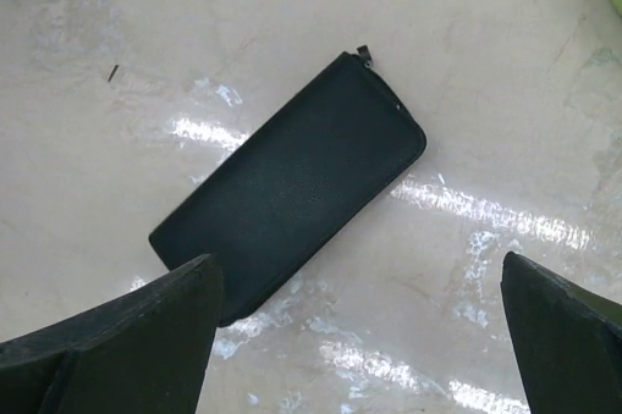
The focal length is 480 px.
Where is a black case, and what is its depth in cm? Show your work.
Position in the image: (340, 142)
Edges: (248, 139), (335, 232)
Span in pixels = √((335 - 248)² + (232 - 139)²) = 127 px
Actual span ≈ 10.3 cm
Distance = focal length × actual span / span in pixels = 480 × 10.3 / 127 = 38.9 cm
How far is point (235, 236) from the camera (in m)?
0.38
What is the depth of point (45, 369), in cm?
6.7
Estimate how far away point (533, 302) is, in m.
0.12
